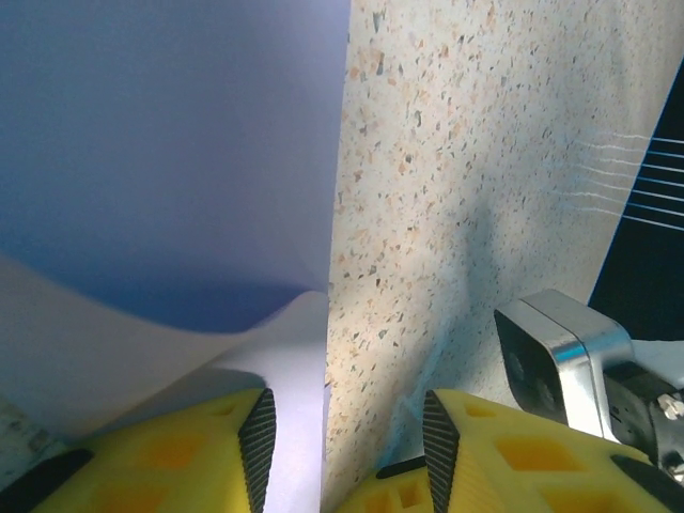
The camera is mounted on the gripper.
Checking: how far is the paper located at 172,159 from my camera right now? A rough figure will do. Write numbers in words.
Six centimetres
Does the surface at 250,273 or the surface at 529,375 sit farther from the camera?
The surface at 529,375
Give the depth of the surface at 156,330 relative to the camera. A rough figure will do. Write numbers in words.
Seven centimetres
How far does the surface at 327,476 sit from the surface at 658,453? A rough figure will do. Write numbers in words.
Nine centimetres
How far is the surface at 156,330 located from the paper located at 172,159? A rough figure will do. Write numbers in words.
Three centimetres
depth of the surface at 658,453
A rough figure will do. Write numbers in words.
Ten centimetres
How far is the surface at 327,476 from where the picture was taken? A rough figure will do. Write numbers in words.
Thirteen centimetres
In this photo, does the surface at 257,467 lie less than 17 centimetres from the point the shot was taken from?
Yes
